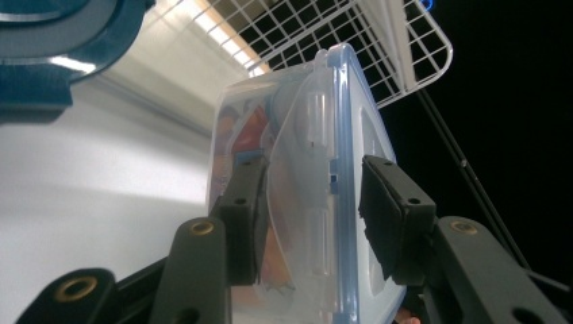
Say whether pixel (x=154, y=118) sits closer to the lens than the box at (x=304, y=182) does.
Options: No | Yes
No
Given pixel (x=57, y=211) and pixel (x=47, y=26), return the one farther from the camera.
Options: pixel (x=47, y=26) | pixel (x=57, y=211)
pixel (x=57, y=211)
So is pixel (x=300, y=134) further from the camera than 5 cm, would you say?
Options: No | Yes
Yes
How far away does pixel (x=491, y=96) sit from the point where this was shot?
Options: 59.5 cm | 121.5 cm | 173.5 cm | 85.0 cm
121.5 cm
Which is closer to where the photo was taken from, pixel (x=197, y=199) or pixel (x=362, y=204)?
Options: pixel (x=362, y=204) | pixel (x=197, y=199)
pixel (x=362, y=204)
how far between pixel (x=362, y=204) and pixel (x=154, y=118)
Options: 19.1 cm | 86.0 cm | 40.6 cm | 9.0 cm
19.1 cm
